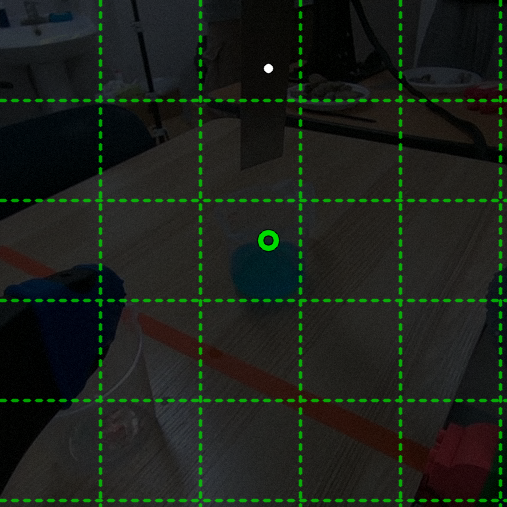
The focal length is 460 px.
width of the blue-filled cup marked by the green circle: 0.077 m
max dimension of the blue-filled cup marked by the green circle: 0.116 m
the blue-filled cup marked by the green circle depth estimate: 0.417 m
